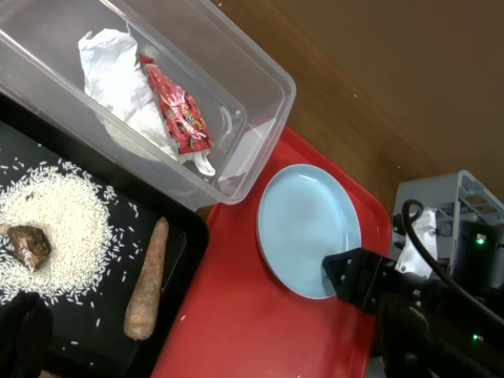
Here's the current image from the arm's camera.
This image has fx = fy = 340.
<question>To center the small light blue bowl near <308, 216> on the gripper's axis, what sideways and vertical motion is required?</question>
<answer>It's 5.3 inches right and 7.0 inches down.</answer>
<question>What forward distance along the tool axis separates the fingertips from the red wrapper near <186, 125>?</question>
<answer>Approx. 12.6 inches.</answer>
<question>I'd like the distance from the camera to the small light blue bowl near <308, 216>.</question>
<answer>Its depth is about 19.2 inches.</answer>
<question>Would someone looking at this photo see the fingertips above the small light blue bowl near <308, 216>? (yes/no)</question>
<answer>No.</answer>
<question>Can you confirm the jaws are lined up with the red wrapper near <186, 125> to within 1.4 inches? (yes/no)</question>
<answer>No.</answer>
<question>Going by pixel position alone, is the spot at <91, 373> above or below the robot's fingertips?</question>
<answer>The spot at <91, 373> appears below the robot's fingertips in the image.</answer>
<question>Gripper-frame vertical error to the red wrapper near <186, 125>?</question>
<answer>You'd move 1.4 inches down.</answer>
